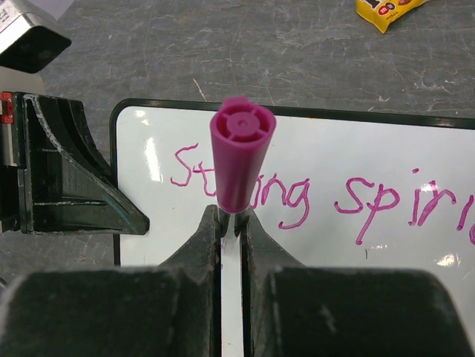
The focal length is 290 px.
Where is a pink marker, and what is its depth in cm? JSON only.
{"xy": [239, 156], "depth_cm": 6.3}
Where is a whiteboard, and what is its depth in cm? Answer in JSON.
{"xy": [371, 156], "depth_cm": 16.6}
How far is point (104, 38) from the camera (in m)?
0.488
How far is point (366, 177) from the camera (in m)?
0.169
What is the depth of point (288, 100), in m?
0.355
